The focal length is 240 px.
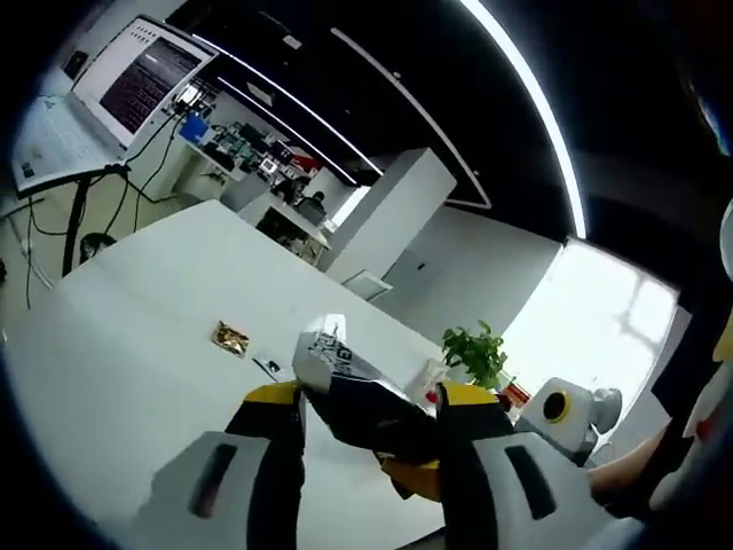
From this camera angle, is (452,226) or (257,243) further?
(452,226)

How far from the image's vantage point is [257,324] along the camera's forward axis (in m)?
0.450

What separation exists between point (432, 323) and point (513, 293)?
3.814 feet

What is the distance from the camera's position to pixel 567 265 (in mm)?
2195

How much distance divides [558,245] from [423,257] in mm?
2164

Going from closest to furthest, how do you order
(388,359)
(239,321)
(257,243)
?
1. (239,321)
2. (388,359)
3. (257,243)

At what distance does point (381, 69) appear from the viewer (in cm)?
186.2

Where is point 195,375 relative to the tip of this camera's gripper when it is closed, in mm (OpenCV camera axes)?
(-229, 82, 110)

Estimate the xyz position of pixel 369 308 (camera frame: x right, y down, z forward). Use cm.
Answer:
(-1.5, 18.9, 131.6)

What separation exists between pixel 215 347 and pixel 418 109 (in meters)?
2.904

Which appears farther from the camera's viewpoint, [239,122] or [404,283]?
[239,122]

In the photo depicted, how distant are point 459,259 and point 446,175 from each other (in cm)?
123.9

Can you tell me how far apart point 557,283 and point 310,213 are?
370.7cm

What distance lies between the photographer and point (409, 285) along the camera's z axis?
3.812m

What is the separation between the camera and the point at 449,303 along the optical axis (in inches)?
124.22

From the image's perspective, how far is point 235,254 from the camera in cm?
64.5

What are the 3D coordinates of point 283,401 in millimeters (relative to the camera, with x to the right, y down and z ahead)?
(-37, 52, 85)

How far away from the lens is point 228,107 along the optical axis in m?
4.235

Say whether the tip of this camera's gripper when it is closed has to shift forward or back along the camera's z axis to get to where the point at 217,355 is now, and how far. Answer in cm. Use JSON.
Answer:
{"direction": "forward", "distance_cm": 17.2}

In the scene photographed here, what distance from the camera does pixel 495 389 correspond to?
1.227 metres

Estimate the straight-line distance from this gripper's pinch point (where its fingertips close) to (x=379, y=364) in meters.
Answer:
0.635

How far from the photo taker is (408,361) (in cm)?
93.6

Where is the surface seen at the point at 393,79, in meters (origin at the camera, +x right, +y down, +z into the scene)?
(0.225, -2.055, 1.949)

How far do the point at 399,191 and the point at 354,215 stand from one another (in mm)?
713

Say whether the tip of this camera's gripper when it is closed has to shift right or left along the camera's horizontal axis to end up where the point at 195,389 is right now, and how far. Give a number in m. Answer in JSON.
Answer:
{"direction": "left", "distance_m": 0.217}

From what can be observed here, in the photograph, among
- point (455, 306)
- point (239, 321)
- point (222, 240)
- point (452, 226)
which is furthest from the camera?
point (452, 226)

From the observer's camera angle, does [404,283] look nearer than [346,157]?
Yes
